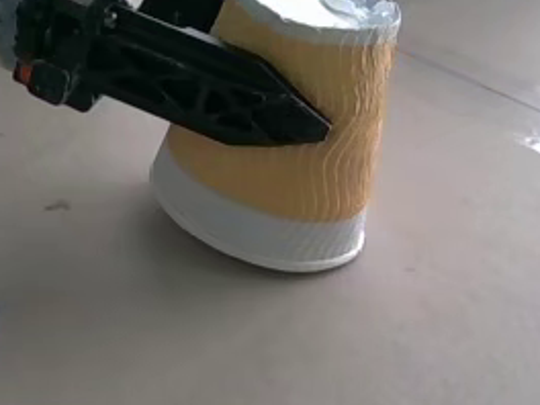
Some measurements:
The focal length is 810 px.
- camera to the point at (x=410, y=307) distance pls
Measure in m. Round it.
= 0.26
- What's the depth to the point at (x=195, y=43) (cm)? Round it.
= 24
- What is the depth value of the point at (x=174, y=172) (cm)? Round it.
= 28
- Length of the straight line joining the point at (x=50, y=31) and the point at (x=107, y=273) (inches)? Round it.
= 3
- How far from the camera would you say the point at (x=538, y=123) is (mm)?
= 364
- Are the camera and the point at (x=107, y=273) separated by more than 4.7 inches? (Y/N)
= Y
